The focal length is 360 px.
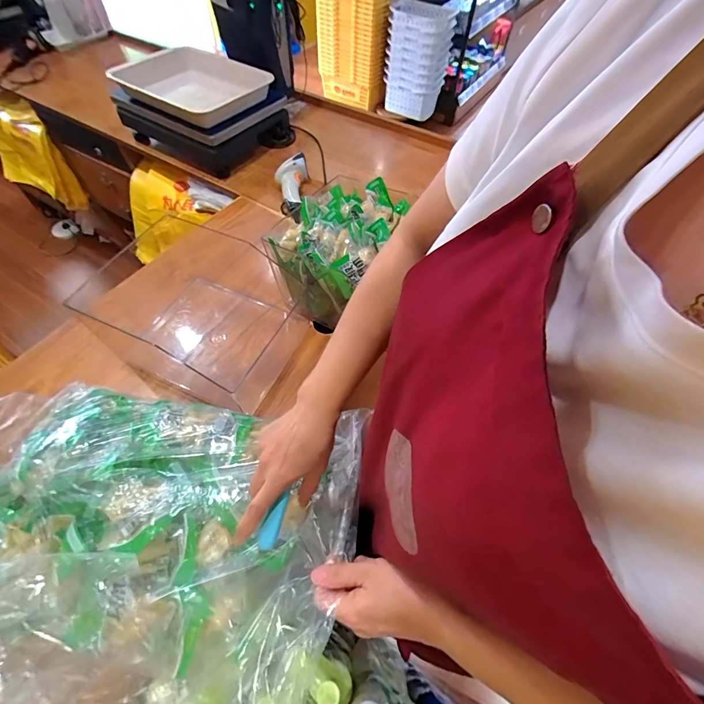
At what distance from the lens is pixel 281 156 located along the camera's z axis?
94.8 centimetres

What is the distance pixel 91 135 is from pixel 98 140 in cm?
3.2

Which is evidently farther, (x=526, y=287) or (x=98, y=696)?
(x=98, y=696)

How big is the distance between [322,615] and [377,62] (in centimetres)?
274.7

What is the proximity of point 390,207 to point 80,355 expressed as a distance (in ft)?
1.974

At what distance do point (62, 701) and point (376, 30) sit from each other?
9.231 feet

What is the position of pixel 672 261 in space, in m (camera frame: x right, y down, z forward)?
(0.112, -0.032, 0.126)

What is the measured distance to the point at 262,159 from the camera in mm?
939

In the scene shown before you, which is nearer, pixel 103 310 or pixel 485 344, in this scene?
pixel 485 344

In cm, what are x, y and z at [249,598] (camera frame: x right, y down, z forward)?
(-11.2, 26.9, 39.5)

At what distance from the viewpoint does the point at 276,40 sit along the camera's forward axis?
2.922ft

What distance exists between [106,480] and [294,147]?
0.897 meters

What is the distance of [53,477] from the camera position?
408mm

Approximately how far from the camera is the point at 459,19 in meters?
2.073

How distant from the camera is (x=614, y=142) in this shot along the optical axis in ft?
0.492

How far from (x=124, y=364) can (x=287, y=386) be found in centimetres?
28.4

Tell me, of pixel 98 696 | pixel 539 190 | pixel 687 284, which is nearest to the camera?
pixel 687 284

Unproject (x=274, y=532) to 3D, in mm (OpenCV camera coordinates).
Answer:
(-76, 177, 354)

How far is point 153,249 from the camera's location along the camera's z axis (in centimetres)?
112.2

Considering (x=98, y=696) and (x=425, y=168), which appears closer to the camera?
(x=98, y=696)

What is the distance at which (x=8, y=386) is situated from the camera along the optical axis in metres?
0.590

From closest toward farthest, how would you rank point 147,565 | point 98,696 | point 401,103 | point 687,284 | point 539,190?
point 687,284
point 539,190
point 98,696
point 147,565
point 401,103

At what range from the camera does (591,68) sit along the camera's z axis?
6.68 inches
